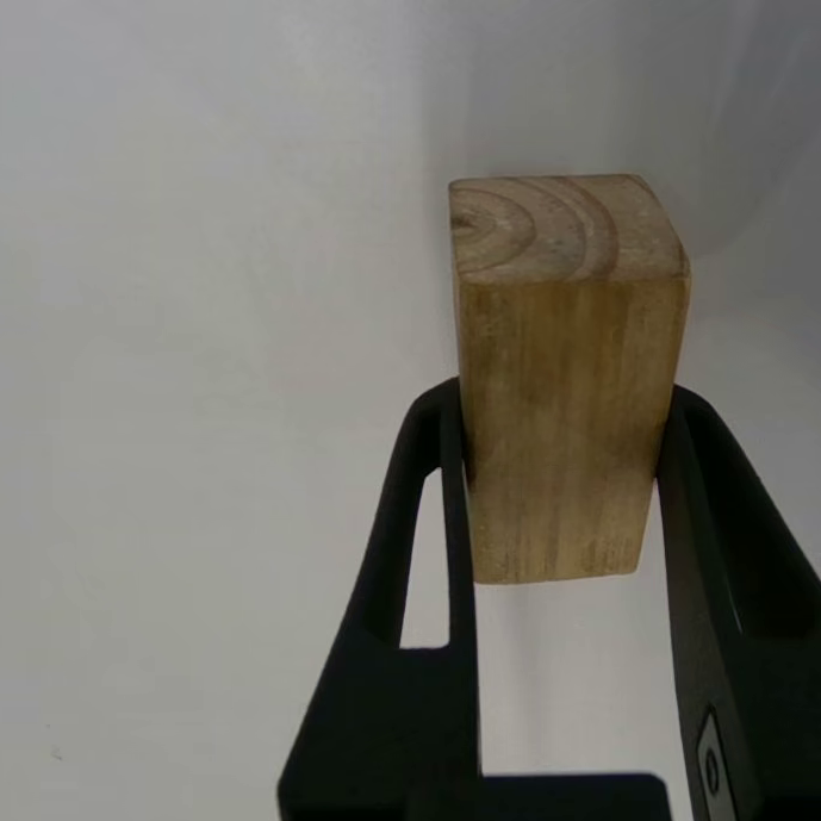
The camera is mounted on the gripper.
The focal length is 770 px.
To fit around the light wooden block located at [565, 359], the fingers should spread 0.029 m.
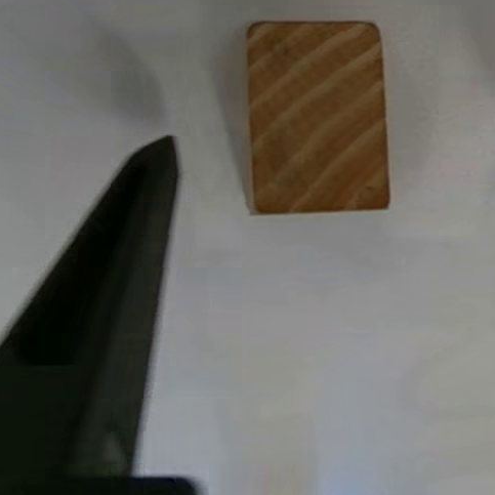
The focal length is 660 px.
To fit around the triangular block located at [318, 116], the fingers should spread 0.026 m.
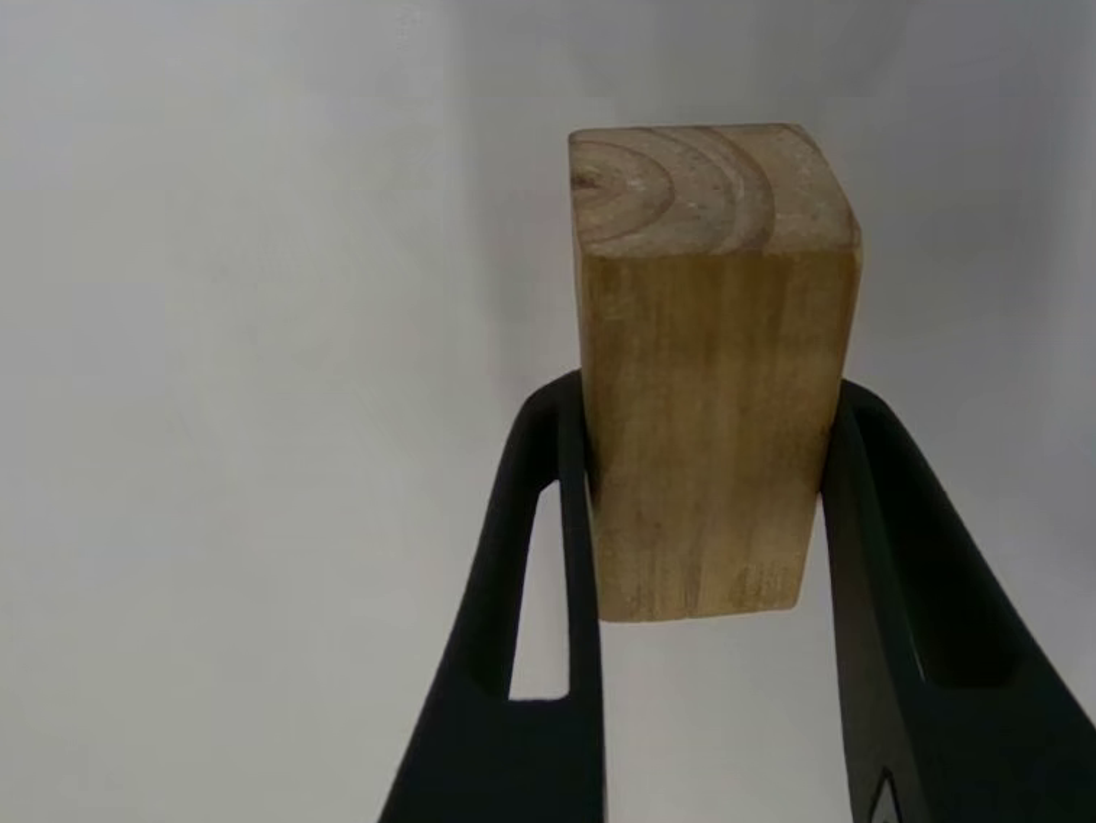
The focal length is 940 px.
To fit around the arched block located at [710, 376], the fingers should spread 0.029 m.
